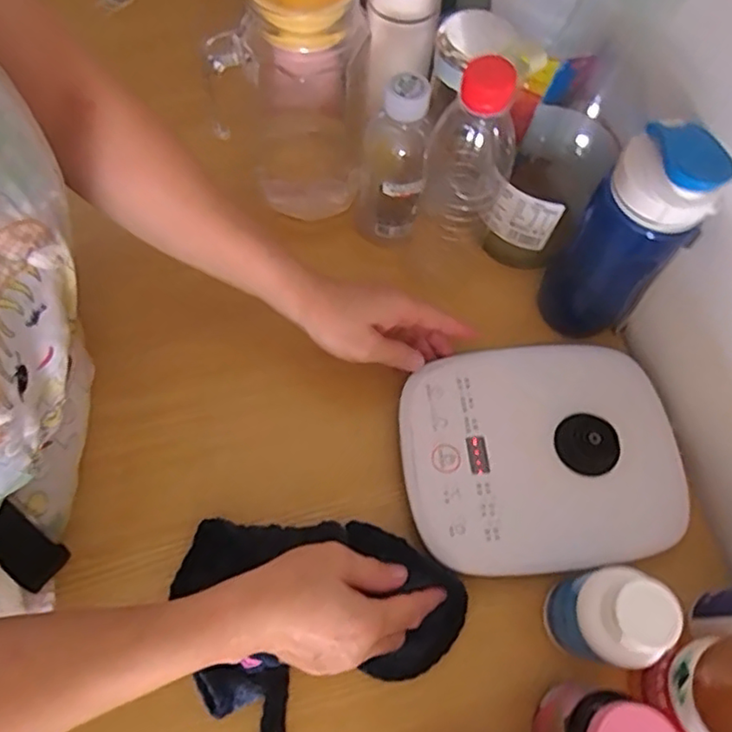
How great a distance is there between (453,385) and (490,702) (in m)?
0.221

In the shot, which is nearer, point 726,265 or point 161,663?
point 161,663

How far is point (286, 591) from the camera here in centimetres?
37.1

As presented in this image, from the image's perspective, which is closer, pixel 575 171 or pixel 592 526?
pixel 592 526

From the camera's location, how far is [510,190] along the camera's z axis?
46.8 cm

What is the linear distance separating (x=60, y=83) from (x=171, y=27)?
0.416 meters

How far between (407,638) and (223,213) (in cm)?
31.8

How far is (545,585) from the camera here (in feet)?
1.453

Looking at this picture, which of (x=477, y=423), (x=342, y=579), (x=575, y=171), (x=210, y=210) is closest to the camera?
(x=342, y=579)

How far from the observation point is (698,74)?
0.387 metres

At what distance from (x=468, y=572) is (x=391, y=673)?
0.083 meters

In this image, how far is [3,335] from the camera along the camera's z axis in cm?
29.3

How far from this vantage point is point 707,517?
471 millimetres

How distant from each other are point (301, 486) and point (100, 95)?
12.17 inches

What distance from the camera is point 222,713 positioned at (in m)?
0.400

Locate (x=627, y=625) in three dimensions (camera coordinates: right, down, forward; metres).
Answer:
(0.144, 0.143, 0.347)

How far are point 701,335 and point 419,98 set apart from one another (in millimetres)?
269

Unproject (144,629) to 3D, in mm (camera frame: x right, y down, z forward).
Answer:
(-124, 146, 348)

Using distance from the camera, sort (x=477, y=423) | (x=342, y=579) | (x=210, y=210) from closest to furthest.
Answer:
(x=342, y=579)
(x=210, y=210)
(x=477, y=423)

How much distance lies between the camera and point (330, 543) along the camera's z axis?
15.77 inches

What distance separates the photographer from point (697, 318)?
45.7 centimetres

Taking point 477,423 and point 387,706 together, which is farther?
point 477,423

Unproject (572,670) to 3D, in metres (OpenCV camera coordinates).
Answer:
(0.143, 0.210, 0.437)
